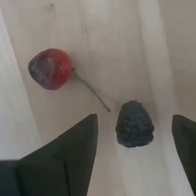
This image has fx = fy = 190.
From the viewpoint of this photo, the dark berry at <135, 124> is 0.109 m away.
